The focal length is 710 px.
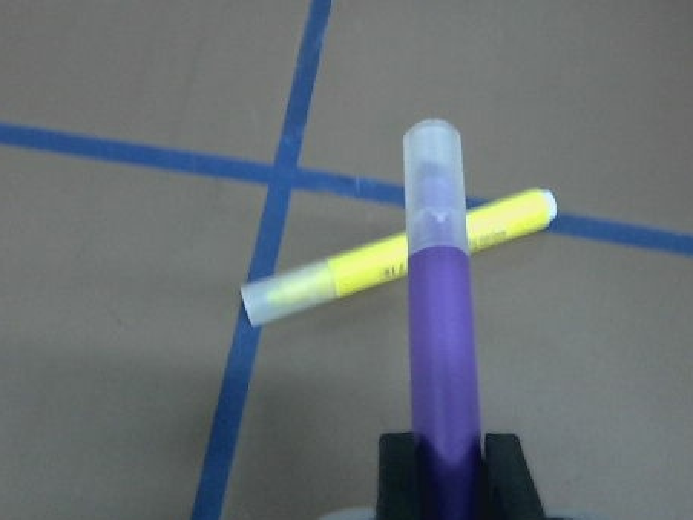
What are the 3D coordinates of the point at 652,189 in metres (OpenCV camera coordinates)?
(0.135, -0.031, 0.305)

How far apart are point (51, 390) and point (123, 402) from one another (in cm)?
2.8

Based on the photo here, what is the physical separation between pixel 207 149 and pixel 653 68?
21.1 cm

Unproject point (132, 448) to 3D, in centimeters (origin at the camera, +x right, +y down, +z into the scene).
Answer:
(-7.8, 6.9, 27.1)

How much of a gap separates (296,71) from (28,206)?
12.8 centimetres

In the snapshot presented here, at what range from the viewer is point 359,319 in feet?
0.938

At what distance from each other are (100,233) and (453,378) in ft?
0.638

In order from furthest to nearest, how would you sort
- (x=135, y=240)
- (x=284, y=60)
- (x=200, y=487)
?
1. (x=284, y=60)
2. (x=135, y=240)
3. (x=200, y=487)

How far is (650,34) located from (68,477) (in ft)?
1.041

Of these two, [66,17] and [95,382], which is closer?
[95,382]

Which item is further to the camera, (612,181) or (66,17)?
(66,17)

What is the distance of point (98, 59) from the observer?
32.6cm

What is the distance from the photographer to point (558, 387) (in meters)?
0.277

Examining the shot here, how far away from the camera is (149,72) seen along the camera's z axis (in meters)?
0.324

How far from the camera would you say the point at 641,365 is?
280 mm

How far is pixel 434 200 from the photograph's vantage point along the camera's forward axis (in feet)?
0.568

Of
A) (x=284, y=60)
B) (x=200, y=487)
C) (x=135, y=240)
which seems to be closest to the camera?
(x=200, y=487)

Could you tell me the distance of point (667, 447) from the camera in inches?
10.62

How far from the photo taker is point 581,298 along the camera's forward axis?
0.947 feet

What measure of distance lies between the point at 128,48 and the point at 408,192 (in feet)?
0.668

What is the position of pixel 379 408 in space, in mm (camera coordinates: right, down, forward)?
(13, 57, 275)

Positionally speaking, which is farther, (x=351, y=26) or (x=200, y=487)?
(x=351, y=26)

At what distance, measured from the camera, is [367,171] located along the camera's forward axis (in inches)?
12.12
